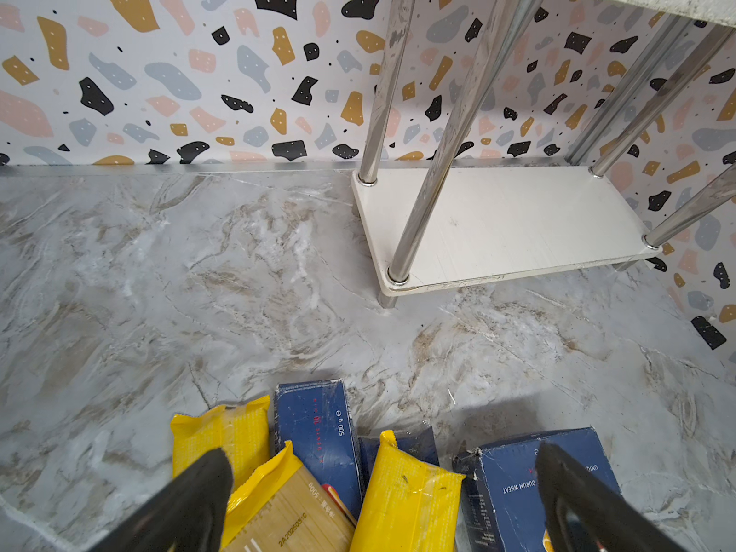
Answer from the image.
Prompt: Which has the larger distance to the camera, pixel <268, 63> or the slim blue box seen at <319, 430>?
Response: pixel <268, 63>

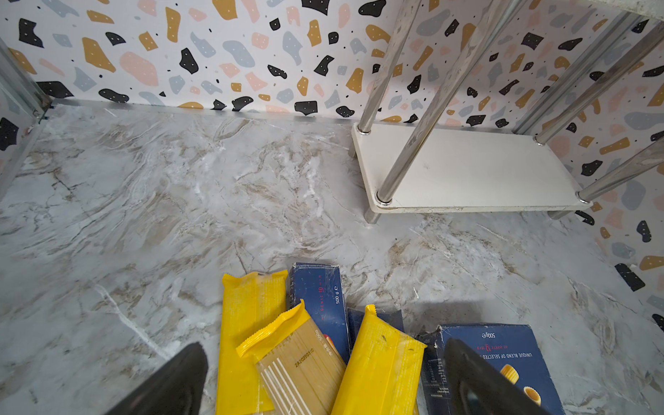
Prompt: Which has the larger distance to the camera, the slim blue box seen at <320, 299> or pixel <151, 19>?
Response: pixel <151, 19>

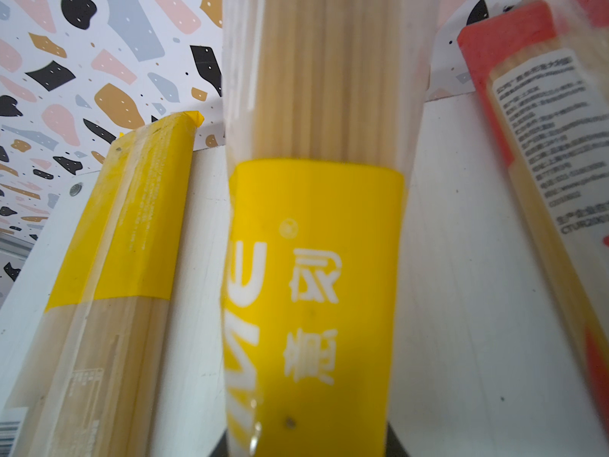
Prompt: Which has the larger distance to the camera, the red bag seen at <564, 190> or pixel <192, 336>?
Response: pixel <192, 336>

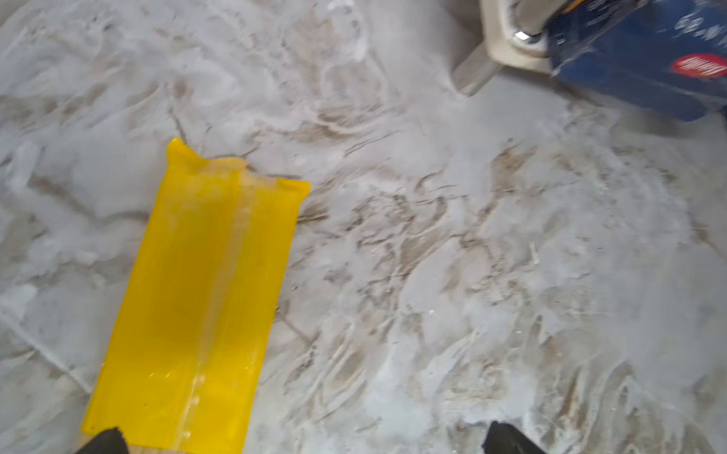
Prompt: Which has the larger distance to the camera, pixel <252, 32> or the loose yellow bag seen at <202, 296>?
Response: pixel <252, 32>

